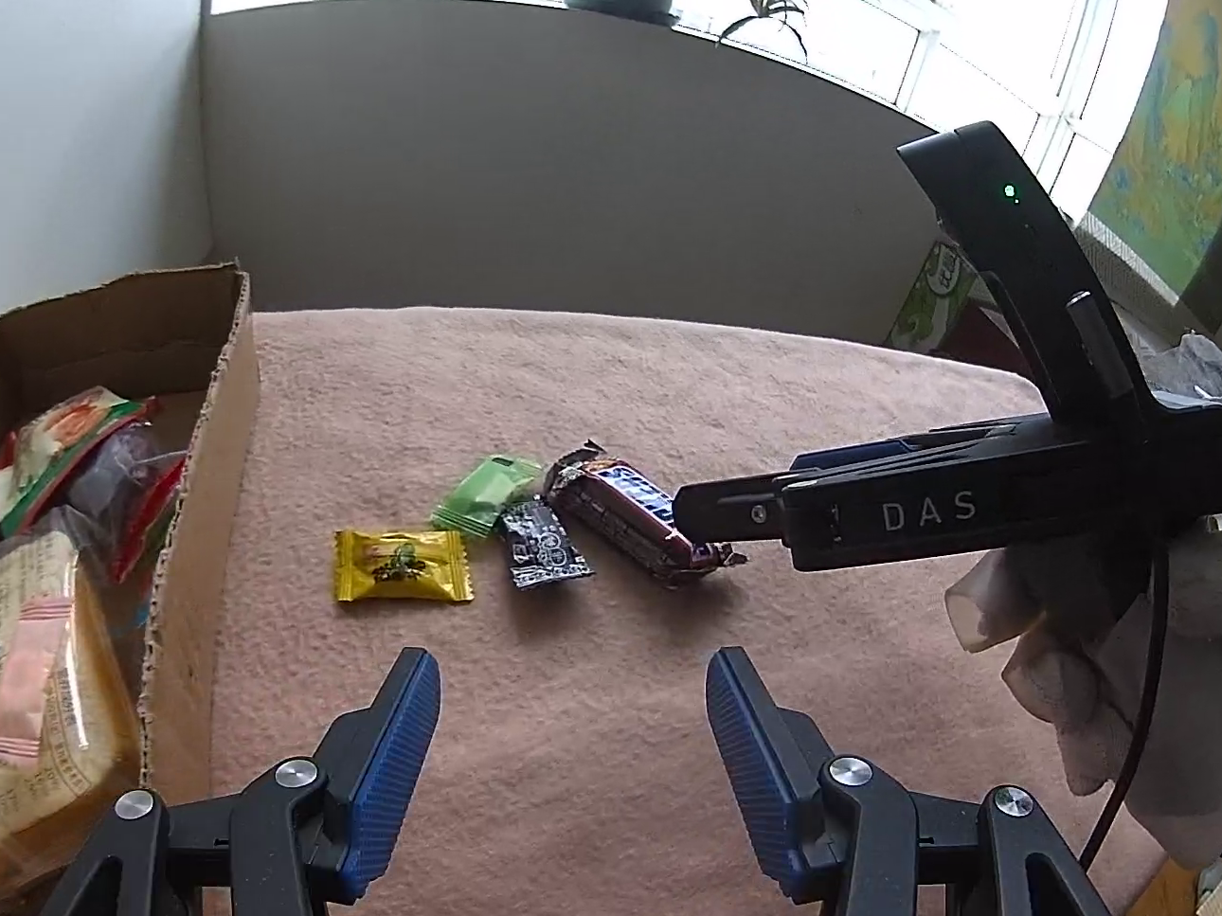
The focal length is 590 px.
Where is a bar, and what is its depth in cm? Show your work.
Position in the image: (631, 513)
Edges: (555, 463), (715, 570)
Size in the image = sqrt((715 - 555)**2 + (570 - 463)**2) = 192 px
True size ~ 7.6 cm
Depth = focal length * true size / size in the image = 590 * 7.6 / 192 = 23.4 cm
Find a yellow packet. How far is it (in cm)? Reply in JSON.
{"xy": [403, 564], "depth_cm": 19.1}
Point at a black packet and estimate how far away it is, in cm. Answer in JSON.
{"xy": [542, 543], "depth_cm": 20.6}
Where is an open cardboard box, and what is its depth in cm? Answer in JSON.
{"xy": [204, 483], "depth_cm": 14.6}
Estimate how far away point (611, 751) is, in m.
0.167
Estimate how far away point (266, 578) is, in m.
0.185
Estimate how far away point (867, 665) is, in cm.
20.4
